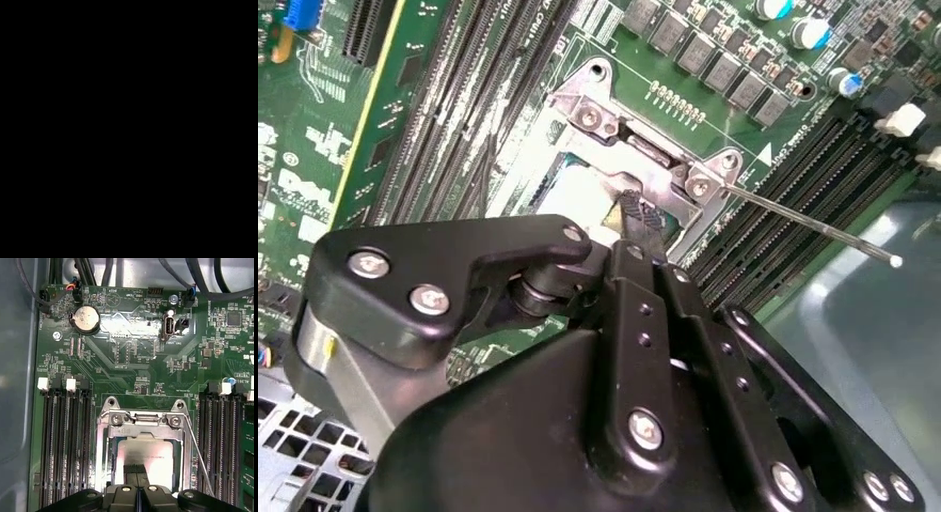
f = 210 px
Query: What is the direct line distance between the spot at pixel <116, 315> and the cpu at <155, 453> in millimeters?
Result: ~115 millimeters
Query: How long would a straight line from the spot at pixel <1, 490> to the motherboard socket at <142, 418> be in millimeters?
Result: ~106 millimeters
Query: Find the distance between the cpu at <155, 453> and the camera. [millimeters]
Result: ~160 millimeters
Query: How distant is the spot at pixel <137, 500> from the spot at pixel <41, 280> in millimeters?
Result: ~178 millimeters
Query: What's the 3D distance the spot at pixel <151, 388> to the spot at pixel <250, 358> in millimeters?
Result: ~87 millimeters
Query: From this vantage point, how far off is the motherboard socket at <142, 418> in millimeters?
Result: ~164 millimeters
Query: what depth is the spot at pixel <35, 393> at
[millimeters]
Result: ~165 millimeters
